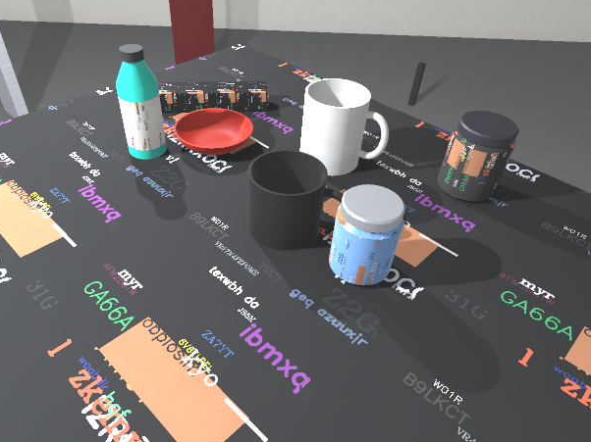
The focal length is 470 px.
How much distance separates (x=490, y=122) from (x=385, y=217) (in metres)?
0.25

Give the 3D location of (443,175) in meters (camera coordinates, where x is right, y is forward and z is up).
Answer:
(0.203, 0.661, 0.062)

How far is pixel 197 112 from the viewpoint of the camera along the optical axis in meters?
0.74

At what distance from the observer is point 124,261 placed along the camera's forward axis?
0.53 m

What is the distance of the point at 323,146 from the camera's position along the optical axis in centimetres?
65.6

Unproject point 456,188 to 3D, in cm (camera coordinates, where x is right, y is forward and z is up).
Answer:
(21.6, 64.8, 4.3)

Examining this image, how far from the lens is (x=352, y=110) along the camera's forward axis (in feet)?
2.04

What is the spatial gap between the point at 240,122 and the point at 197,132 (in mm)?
68

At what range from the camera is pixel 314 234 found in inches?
22.43

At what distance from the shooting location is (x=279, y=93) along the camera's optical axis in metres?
0.87

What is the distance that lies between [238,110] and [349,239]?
414 mm

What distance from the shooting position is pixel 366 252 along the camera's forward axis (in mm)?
486

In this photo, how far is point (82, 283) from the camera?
0.50m

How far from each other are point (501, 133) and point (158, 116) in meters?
0.45

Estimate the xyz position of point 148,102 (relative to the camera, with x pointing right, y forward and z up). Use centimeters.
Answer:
(-20.0, 63.4, 16.1)

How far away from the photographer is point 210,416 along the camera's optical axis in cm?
39.7

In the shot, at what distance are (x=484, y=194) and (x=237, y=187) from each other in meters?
0.34
